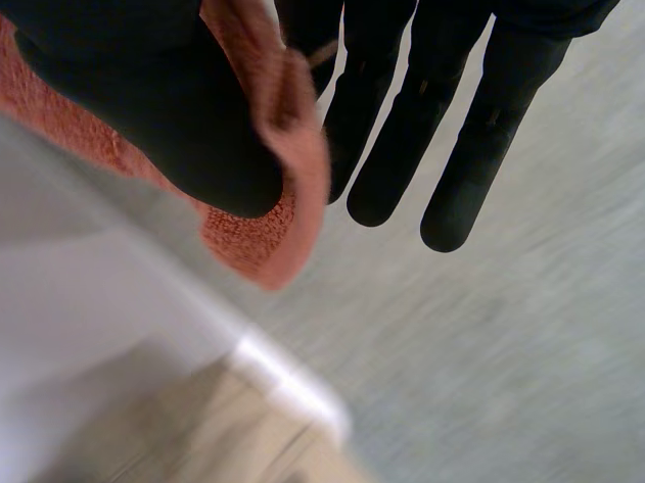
How far is pixel [210, 337] from where the picture was taken? (Unit: centimetres) 51.1 centimeters
Pixel [368, 198] — depth? (Unit: centimetres) 13.0 centimeters
In this picture, how far from the camera is pixel [552, 200]? (Unit: centimetres) 57.1 centimeters
Find out if pixel [295, 434] is farther than 60 centimeters from the camera
(yes/no) No
